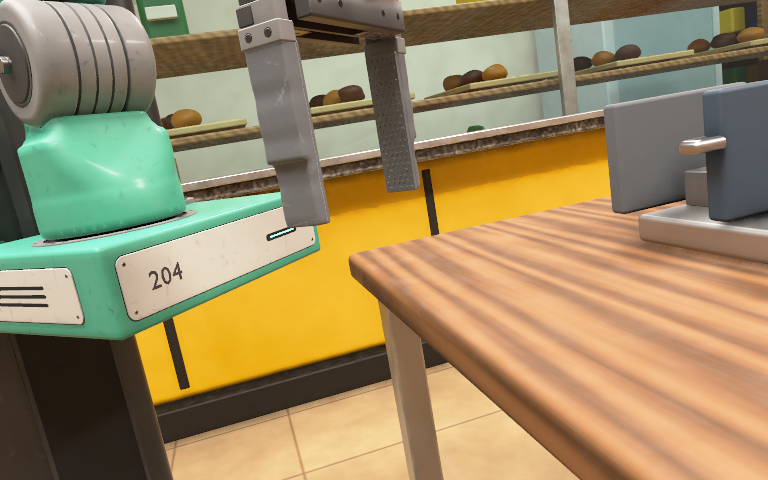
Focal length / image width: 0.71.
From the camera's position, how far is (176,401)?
7.485ft

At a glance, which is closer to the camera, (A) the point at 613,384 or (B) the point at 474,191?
(A) the point at 613,384

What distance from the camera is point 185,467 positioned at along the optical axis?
2.014 m

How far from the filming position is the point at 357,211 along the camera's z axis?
236.9 cm

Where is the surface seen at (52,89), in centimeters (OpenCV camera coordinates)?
(-29.8, -13.5, 49.4)

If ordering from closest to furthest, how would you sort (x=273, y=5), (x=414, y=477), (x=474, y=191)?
(x=273, y=5) < (x=414, y=477) < (x=474, y=191)

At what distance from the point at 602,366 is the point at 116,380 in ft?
2.080

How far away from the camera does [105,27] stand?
1.726 ft

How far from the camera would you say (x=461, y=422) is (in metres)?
2.001

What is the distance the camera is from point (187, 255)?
512 mm

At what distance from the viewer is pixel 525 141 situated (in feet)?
7.648

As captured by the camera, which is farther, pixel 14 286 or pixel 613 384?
pixel 14 286

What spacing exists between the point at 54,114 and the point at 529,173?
7.525ft

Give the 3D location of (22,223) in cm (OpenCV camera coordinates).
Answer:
(-43.7, -2.0, 66.5)

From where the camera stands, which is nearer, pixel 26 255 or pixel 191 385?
pixel 26 255

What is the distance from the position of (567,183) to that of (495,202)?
38.8 cm

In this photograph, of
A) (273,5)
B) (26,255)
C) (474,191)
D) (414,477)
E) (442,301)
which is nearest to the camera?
(273,5)

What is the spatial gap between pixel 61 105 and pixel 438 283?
488 mm

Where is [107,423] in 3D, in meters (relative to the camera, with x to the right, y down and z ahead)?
(-0.373, 0.248, 0.743)

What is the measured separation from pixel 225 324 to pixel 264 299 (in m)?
0.187

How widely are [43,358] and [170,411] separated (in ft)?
5.493

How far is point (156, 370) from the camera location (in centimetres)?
222.6

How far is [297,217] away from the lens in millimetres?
303
